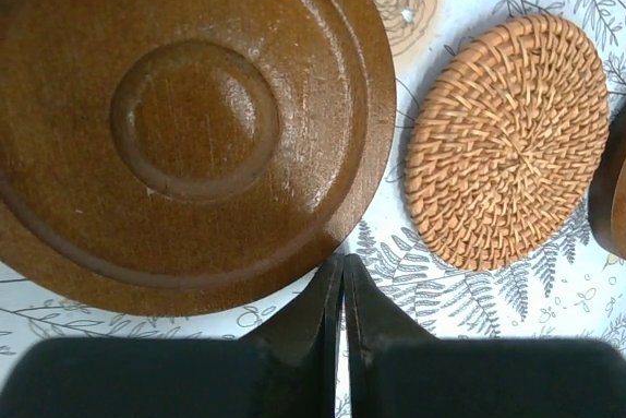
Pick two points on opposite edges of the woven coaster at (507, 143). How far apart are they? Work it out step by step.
Real span: about 9.4 cm
Opposite edges: (441, 257), (573, 25)
Span in pixels = sqrt((573 - 441)^2 + (257 - 25)^2) = 267 px
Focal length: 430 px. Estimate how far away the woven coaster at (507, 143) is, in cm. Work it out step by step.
Distance = focal length * real span / span in pixels = 430 * 9.4 / 267 = 15.1 cm
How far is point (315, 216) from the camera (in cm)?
12.9
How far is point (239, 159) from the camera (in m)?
0.12
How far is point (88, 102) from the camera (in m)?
0.10
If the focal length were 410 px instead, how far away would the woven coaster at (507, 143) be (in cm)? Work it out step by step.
Distance = focal length * real span / span in pixels = 410 * 9.4 / 267 = 14.4 cm
